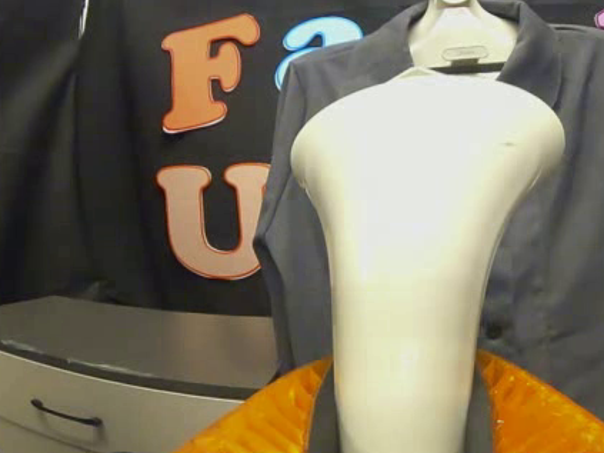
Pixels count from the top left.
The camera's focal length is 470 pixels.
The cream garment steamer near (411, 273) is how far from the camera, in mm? 118mm
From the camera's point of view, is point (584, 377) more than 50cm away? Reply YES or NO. NO
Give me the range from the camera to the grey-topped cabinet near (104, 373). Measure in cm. 50.6cm
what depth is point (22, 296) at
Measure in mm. 1089mm
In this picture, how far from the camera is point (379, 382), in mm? 111mm
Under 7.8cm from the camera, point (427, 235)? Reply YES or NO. NO
